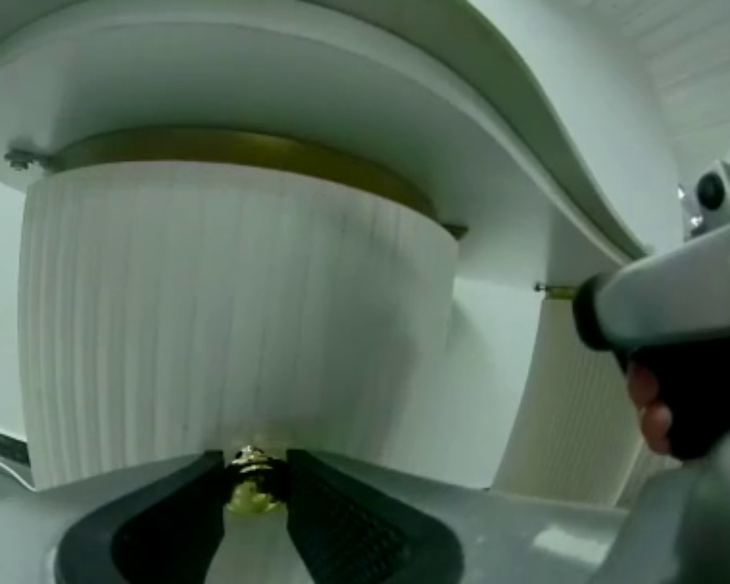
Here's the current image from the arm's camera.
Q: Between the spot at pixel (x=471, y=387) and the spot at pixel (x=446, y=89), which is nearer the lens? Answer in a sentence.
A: I'd say the spot at pixel (x=446, y=89).
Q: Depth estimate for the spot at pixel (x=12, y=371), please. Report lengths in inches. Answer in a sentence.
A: The depth is 15.5 inches.
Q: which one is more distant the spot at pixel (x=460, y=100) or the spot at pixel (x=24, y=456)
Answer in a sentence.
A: The spot at pixel (x=24, y=456) is deeper.
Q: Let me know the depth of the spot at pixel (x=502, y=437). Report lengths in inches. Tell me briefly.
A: Roughly 30.8 inches.
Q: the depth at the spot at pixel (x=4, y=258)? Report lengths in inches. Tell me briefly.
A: Around 15.0 inches.
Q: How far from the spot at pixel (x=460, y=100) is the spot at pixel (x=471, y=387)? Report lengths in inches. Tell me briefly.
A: About 31.1 inches, straight-line.
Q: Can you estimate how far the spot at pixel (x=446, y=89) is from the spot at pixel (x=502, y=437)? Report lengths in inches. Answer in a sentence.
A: I get 35.5 inches.
